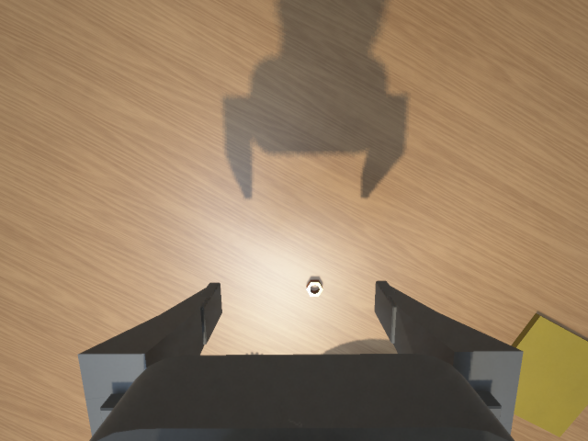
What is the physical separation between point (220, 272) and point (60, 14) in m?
0.239

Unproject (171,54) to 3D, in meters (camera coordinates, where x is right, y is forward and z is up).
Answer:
(-0.097, 0.224, 0.131)

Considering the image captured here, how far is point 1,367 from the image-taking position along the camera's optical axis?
0.278 m

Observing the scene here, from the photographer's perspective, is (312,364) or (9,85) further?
(9,85)

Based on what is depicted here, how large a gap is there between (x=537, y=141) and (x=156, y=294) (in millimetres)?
353

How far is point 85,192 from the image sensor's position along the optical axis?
24.5cm

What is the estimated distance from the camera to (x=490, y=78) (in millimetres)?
224

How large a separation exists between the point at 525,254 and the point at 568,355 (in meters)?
0.105

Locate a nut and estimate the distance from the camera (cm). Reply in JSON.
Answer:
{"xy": [314, 292], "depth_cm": 25.4}

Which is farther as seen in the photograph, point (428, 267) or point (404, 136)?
point (428, 267)

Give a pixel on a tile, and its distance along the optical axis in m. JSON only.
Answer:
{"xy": [551, 376], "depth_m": 0.265}

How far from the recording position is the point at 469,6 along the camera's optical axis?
21.5 centimetres

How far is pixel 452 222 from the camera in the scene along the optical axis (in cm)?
24.5

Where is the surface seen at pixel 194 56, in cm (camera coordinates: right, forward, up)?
(-7.9, 22.4, 12.9)

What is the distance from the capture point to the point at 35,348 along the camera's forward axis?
0.898ft

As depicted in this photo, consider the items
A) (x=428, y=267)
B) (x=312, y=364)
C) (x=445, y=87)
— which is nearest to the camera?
(x=312, y=364)

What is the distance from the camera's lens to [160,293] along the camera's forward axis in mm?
261

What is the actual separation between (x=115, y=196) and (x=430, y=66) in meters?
0.280

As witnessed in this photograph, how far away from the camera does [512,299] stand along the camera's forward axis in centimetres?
25.7
